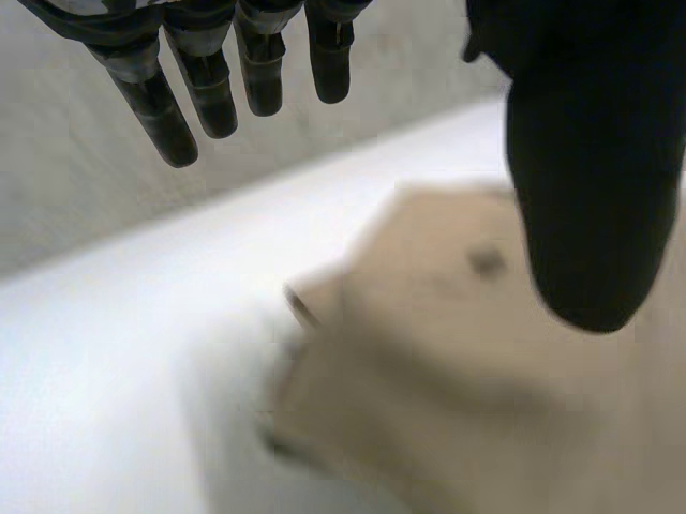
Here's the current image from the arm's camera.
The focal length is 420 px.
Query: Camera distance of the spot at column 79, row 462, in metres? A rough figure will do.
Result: 0.29 metres.
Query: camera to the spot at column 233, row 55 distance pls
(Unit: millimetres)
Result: 612 millimetres.
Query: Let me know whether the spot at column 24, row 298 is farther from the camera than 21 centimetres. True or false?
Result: True.
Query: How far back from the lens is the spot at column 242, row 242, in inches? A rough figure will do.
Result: 20 inches.
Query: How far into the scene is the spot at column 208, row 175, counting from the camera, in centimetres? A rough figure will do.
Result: 65 centimetres.
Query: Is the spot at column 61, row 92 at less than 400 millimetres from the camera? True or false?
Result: False.
